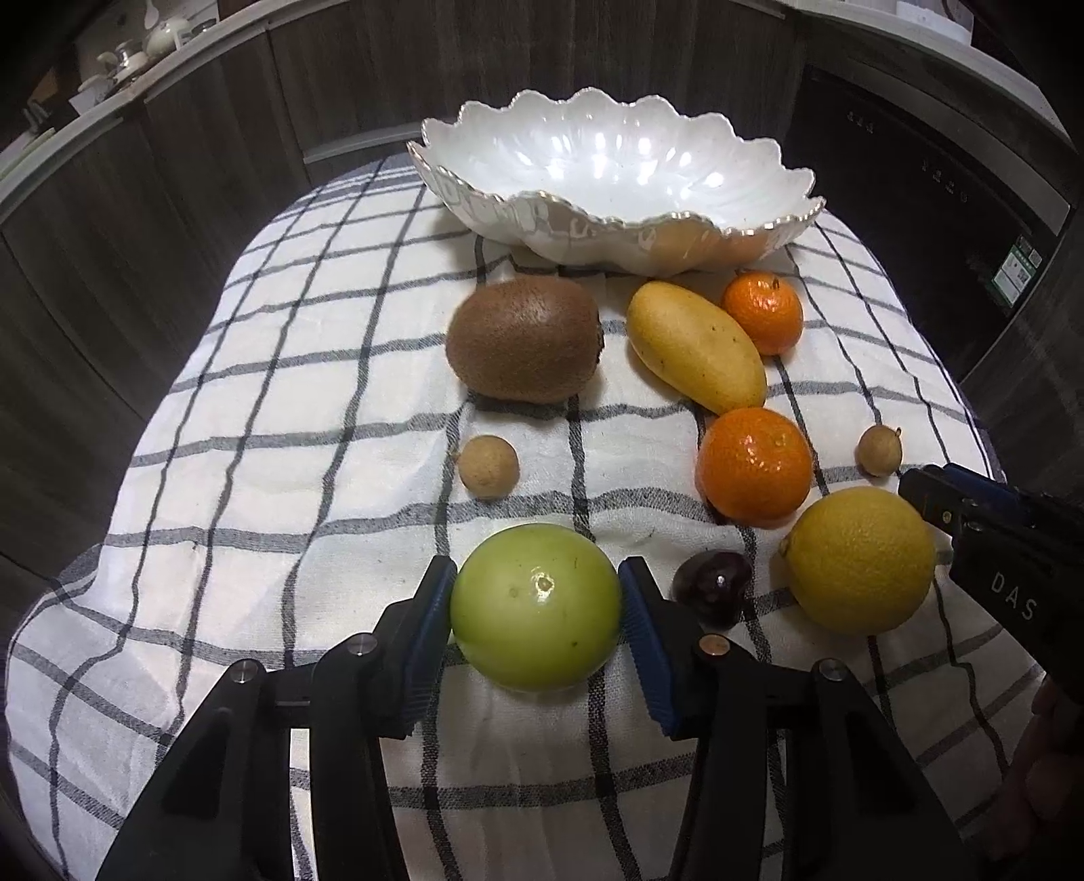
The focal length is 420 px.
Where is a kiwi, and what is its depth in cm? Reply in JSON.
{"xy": [521, 337], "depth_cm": 14.7}
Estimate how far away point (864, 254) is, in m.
0.272
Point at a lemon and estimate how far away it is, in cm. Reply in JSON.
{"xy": [860, 555], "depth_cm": 9.9}
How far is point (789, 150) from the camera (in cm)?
55.1
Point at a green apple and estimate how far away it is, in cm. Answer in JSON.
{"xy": [536, 598], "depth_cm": 9.3}
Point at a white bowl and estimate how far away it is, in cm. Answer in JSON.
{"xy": [641, 188], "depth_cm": 28.5}
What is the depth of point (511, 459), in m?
0.153
